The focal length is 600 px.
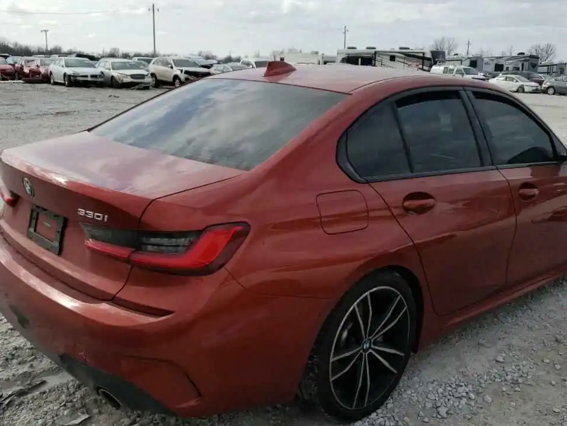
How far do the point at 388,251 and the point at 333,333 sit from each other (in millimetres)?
448

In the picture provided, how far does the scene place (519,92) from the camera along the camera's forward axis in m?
39.0

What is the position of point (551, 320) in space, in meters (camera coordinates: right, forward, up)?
(1.84, 4.07, -0.73)

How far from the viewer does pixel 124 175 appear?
2490mm

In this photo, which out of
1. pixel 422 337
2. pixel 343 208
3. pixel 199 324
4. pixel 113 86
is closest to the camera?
pixel 199 324

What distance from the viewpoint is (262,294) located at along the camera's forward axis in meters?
2.33

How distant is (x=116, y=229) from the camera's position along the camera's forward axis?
2.29 m

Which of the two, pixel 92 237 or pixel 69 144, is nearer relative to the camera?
pixel 92 237

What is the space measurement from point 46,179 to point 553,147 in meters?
3.19

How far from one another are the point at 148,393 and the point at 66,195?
0.85 meters

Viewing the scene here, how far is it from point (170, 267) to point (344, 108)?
46.6 inches

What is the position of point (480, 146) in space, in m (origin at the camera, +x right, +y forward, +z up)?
(1.14, 3.46, 0.38)

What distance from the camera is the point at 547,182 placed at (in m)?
3.81

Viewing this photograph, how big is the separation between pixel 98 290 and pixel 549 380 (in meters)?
2.50

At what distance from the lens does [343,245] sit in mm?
2572

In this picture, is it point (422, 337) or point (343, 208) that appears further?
point (422, 337)

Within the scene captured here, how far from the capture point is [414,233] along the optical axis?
2.89m

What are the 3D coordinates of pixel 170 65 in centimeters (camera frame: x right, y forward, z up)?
(-590, 3191, 770)

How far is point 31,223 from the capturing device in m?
2.75

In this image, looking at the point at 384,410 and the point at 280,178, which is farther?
the point at 384,410

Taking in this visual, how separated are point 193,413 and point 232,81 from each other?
1901mm

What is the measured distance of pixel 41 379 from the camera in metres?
3.19

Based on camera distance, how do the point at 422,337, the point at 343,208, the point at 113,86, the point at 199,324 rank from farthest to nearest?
1. the point at 113,86
2. the point at 422,337
3. the point at 343,208
4. the point at 199,324
